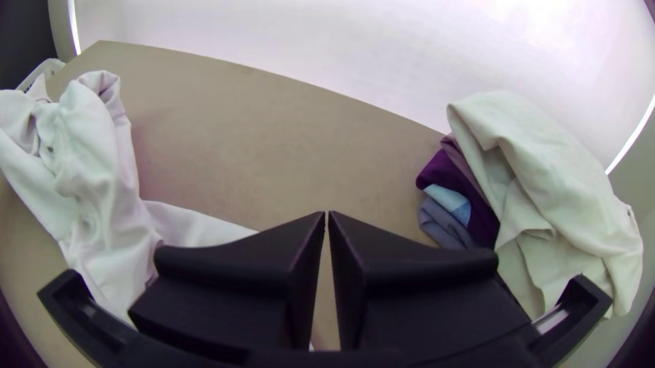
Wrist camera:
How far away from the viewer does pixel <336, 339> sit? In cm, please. 12.9 cm
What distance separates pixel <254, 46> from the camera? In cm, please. 34.9 cm
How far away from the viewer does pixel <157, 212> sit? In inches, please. 5.7 in
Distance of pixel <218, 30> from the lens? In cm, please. 34.1 cm
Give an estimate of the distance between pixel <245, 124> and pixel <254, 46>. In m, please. 0.184 m
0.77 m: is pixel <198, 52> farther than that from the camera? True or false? false
